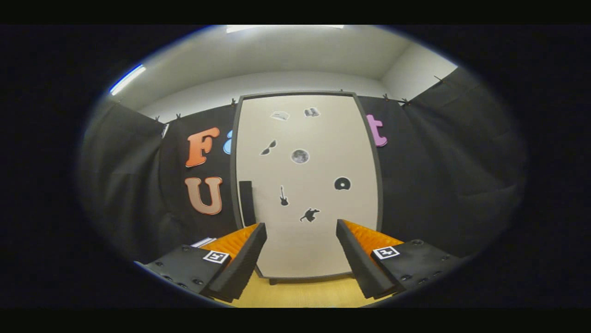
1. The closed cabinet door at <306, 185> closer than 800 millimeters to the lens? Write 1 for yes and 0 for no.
1
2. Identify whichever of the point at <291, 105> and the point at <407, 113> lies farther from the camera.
The point at <407, 113>, I'd say.
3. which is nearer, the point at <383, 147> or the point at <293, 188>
The point at <293, 188>, I think.
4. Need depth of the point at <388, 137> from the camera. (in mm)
Close to 831 millimeters.
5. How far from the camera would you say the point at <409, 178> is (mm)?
About 795 millimeters from the camera.
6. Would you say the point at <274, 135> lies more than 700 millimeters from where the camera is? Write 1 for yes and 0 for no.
0
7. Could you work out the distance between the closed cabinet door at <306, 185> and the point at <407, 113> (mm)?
Estimated: 1120 millimeters.
